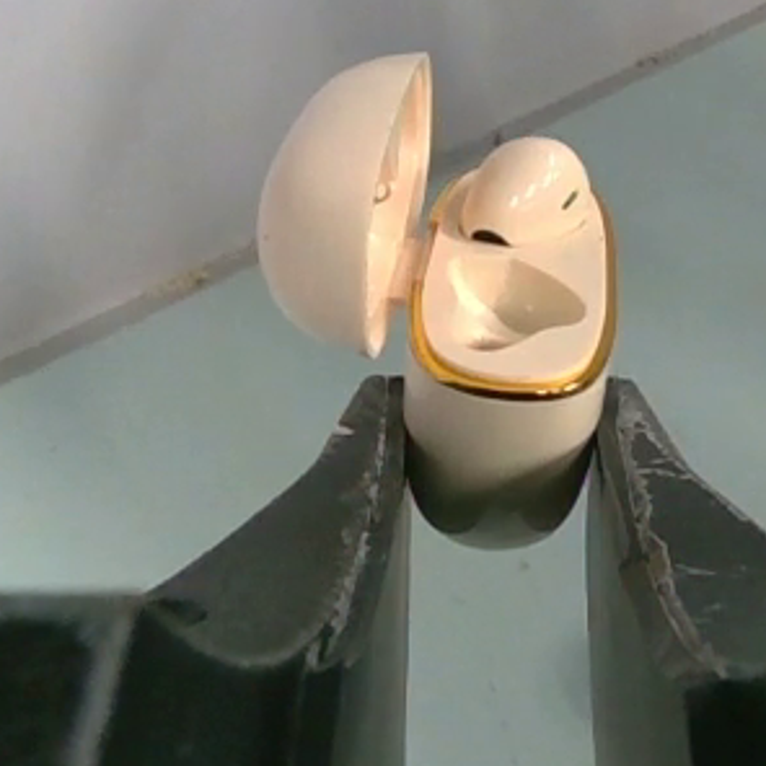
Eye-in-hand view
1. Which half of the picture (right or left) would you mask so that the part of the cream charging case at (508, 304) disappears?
right
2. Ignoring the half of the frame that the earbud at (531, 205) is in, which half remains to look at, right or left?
left
